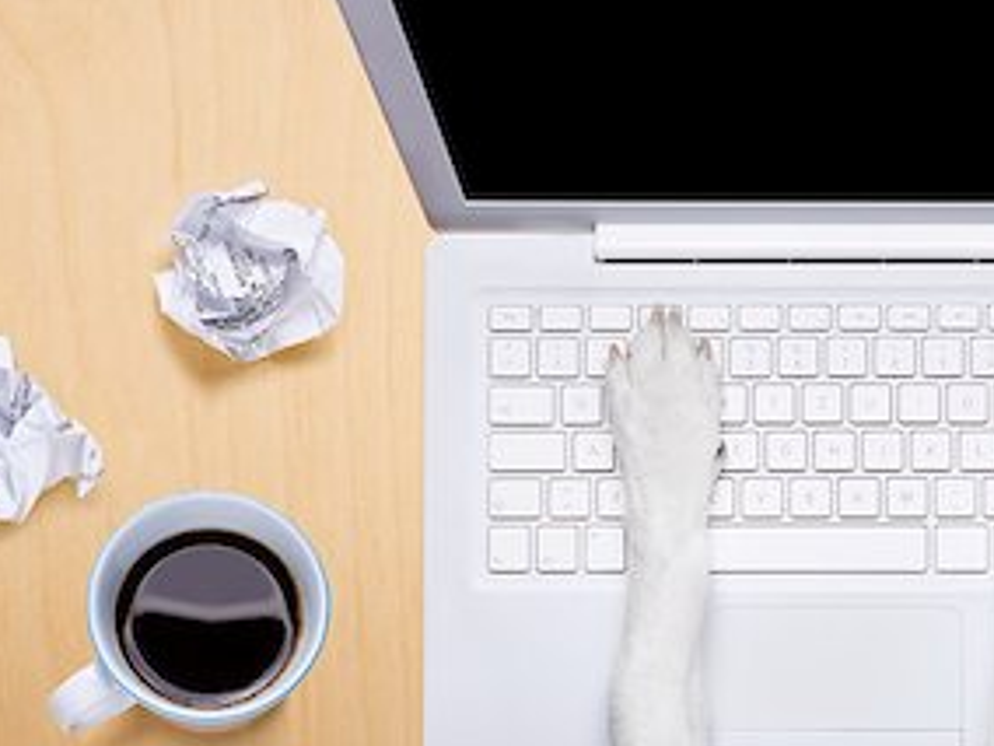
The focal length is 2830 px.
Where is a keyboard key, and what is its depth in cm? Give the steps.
Pixel: (817, 551)
Edge pixels: (712, 551), (922, 551)
Size in pixels = 922 - 712 = 210 px
Actual size: about 8.1 cm
Distance from the camera = focal length * actual size / size in pixels = 2830 * 8.1 / 210 = 109.2 cm
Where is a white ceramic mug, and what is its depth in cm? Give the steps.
Pixel: (103, 593)
Edge pixels: (54, 719), (299, 530)
Size in pixels = sqrt((299 - 54)^2 + (719 - 530)^2) = 309 px
Actual size: about 11.6 cm
Distance from the camera = focal length * actual size / size in pixels = 2830 * 11.6 / 309 = 106.2 cm
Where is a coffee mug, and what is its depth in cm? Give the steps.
Pixel: (197, 614)
Edge pixels: (50, 716), (306, 541)
Size in pixels = sqrt((306 - 50)^2 + (716 - 541)^2) = 310 px
Actual size: about 11.8 cm
Distance from the camera = focal length * actual size / size in pixels = 2830 * 11.8 / 310 = 107.7 cm
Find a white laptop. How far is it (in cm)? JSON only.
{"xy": [845, 271], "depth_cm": 109.2}
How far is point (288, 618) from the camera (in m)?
1.078
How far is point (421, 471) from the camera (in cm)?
110.5
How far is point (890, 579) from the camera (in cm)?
108.4
